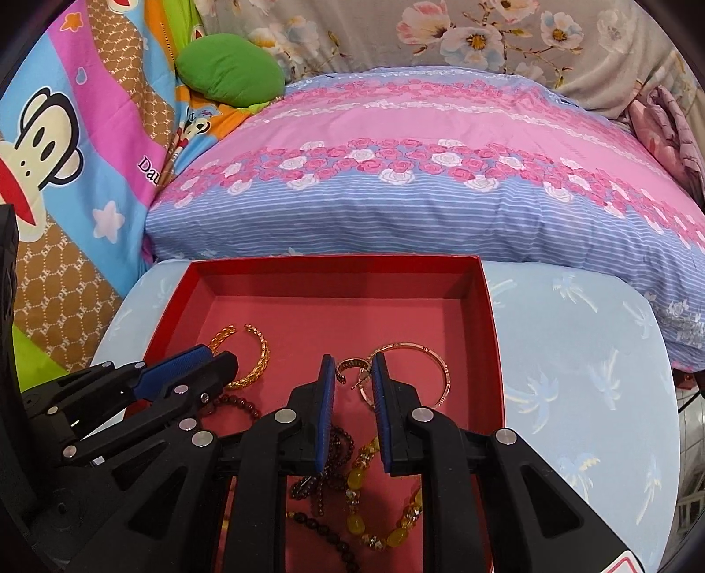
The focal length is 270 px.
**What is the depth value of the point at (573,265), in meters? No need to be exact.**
About 0.22 m.

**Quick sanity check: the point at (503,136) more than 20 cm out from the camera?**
Yes.

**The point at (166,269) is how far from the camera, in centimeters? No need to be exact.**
About 30 cm.

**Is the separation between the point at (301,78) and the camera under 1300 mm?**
Yes.

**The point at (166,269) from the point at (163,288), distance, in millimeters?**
About 37 mm.

